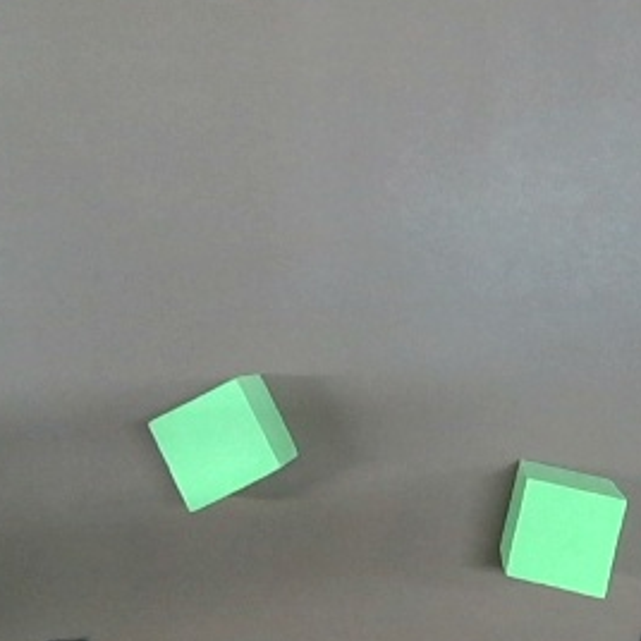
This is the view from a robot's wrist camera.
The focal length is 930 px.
If the image were mistakenly rotated 180 degrees, which side of centre would the cube seen at (565, 513) land on, right or left? left
Where would you grab the cube seen at (565, 513), its right or left side, to pull it out toward the nearest side edge of the image? right
